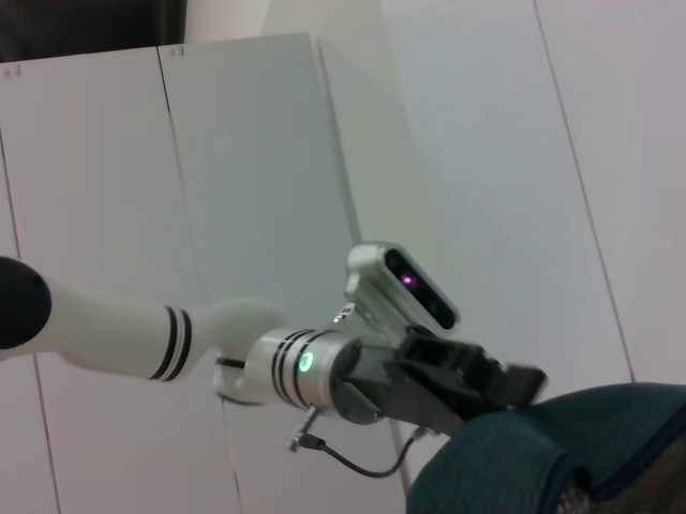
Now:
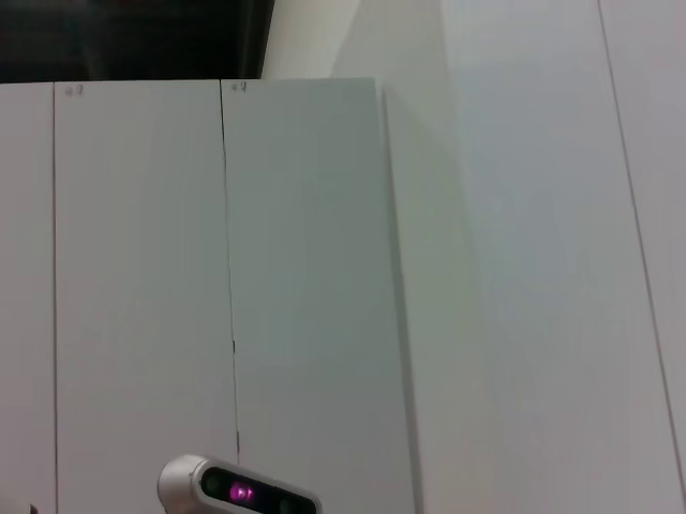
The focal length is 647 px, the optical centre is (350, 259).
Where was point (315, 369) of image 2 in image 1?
[286, 314]
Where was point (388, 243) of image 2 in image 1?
[340, 189]
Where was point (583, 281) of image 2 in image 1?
[524, 188]
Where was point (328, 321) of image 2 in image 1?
[292, 268]
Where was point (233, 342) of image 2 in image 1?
[204, 298]
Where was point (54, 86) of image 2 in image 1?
out of view
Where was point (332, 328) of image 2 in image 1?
[297, 274]
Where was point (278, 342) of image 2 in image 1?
[247, 293]
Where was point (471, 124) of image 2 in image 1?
[409, 64]
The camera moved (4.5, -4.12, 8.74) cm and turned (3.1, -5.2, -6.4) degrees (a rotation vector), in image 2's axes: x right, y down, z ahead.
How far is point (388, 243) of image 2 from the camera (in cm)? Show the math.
Match in image 1: (340, 189)
Lens distortion: small
With the camera's turn undone = (340, 189) rotated by (-3.1, 5.2, 6.4) degrees = (405, 227)
Shift in x = 405 - 388 = 17 px
Pixels from centre = 405 - 350 = 55 px
Depth = (focal length × move right - pixels from centre × move ahead) / shift = (647 × 4.5 - 55 × 8.74) / 17 = (2911.5 - 480.7) / 17 = 2430.8 / 17 = 143.0 cm
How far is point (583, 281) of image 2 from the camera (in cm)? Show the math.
Match in image 1: (524, 188)
Lens distortion: small
With the camera's turn undone = (524, 188) rotated by (-3.1, 5.2, 6.4) degrees = (593, 245)
Shift in y = 245 - 281 = -36 px
Pixels from centre = 245 - 259 = -14 px
Depth = (focal length × move down - pixels from centre × move ahead) / shift = (647 × (-4.12) - (-14) × 8.74) / (-36) = (-2665.64 - (-122.36)) / (-36) = -2543.28 / (-36) = 70.6 cm
